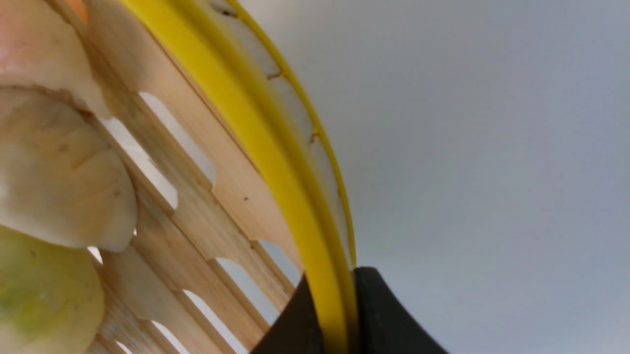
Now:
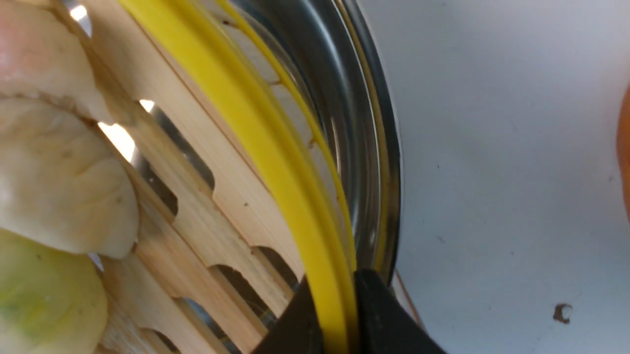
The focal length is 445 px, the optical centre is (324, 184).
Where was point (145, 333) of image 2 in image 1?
moved
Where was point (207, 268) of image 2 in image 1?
moved
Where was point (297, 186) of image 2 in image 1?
moved
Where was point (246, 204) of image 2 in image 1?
moved
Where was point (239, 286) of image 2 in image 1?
moved
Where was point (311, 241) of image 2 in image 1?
moved
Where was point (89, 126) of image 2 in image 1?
moved
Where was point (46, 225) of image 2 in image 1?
moved
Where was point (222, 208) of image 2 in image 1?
moved
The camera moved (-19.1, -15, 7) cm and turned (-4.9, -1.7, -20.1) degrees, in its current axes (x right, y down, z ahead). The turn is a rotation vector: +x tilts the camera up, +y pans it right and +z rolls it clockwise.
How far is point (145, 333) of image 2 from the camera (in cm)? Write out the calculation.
Same point in image 1: it moved, so can't triangulate
Depth by eye: about 13.1 cm
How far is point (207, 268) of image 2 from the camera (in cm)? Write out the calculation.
Same point in image 1: it moved, so can't triangulate
Depth by eye: about 11.9 cm
